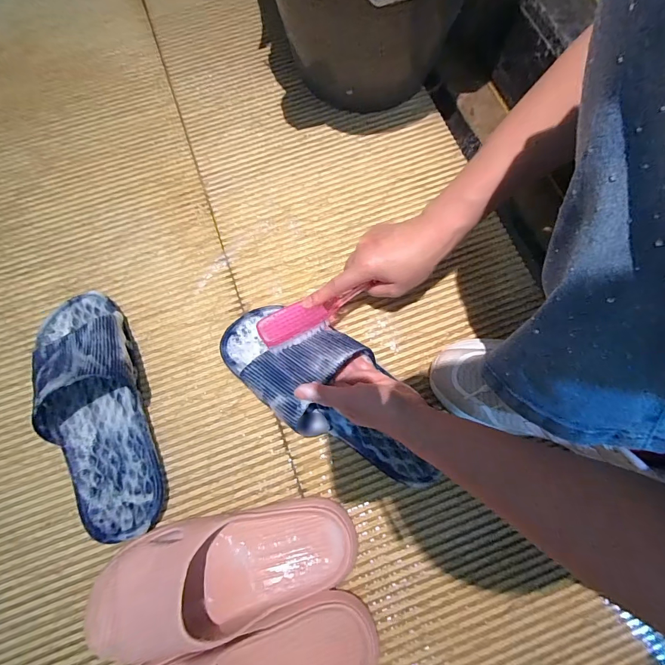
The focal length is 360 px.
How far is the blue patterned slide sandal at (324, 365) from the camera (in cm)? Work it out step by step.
Edge pixels: (227, 366), (440, 473)
Actual size ≈ 25.5 cm
Size in the image = √((440 − 227)² + (473 − 366)²) = 238 px
Depth = focal length × actual size / size in the image = 360 × 25.5 / 238 = 38.6 cm
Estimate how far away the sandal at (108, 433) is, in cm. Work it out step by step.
Edge pixels: (66, 301), (121, 542)
Actual size ≈ 26.1 cm
Size in the image = √((121 − 66)² + (542 − 301)²) = 247 px
Depth = focal length × actual size / size in the image = 360 × 26.1 / 247 = 38.0 cm
